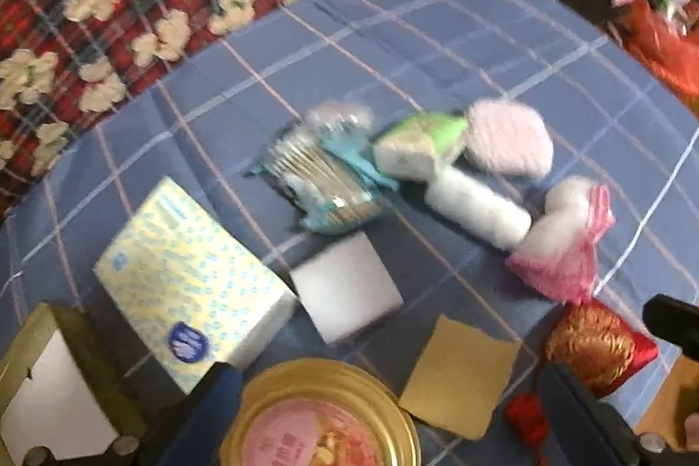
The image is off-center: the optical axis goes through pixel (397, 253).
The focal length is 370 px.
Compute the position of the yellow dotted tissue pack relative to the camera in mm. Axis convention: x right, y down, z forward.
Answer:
-114, 23, 201
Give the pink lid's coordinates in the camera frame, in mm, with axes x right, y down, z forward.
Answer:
-43, 107, 177
